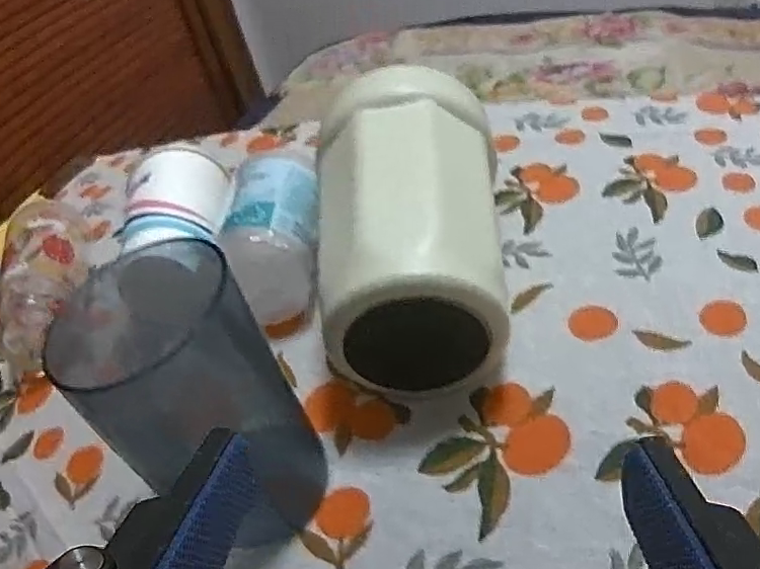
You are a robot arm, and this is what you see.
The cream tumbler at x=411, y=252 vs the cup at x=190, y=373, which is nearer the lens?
The cup
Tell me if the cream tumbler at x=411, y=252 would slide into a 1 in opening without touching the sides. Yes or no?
No
